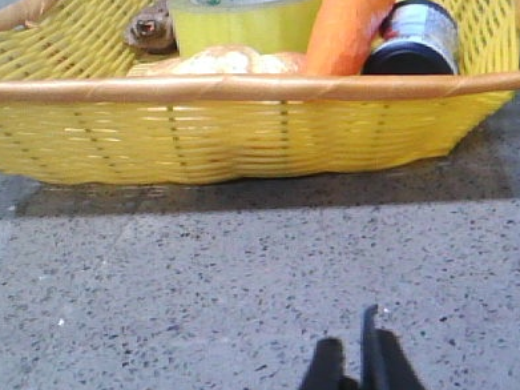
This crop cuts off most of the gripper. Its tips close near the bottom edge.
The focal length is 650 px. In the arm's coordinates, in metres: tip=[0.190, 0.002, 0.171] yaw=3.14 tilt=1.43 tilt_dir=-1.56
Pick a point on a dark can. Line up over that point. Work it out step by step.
Dark can: pixel (412, 40)
Going straight down, the gripper lands: below the image
Offset right in the image ≈ 0.028 m
Offset up in the image ≈ 0.222 m
Image right, in the arm's axes = (cos(yaw), sin(yaw)) = (cos(3.14), sin(3.14)) = (-1.000, 0.002)
Image up, in the arm's axes = (-sin(yaw), cos(yaw)) = (-0.002, -1.000)
Move = offset right × image right + offset up × image up = 0.028 × (-1.000, 0.002) + 0.222 × (-0.002, -1.000) = (-0.028, -0.222) m
Goal = tip + move = (0.190, 0.002) + (-0.028, -0.222) = (0.162, -0.220) m
Distance to move = √((-0.028)² + (-0.222)²) = 0.224 m
Already lined up (within 0.02 m)? 0.224 ≥ 0.02, so no
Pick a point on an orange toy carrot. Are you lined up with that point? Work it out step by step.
Orange toy carrot: pixel (350, 3)
Going straight down, the gripper lands: below the image
Offset right in the image ≈ 0.001 m
Offset up in the image ≈ 0.234 m
Image right, in the arm's axes = (cos(yaw), sin(yaw)) = (cos(3.14), sin(3.14)) = (-1.000, 0.002)
Image up, in the arm's axes = (-sin(yaw), cos(yaw)) = (-0.002, -1.000)
Move = offset right × image right + offset up × image up = 0.001 × (-1.000, 0.002) + 0.234 × (-0.002, -1.000) = (-0.001, -0.234) m
Goal = tip + move = (0.190, 0.002) + (-0.001, -0.234) = (0.189, -0.232) m
Distance to move = √((-0.001)² + (-0.234)²) = 0.234 m
Lined up (within 0.02 m)? 0.234 ≥ 0.02, so no
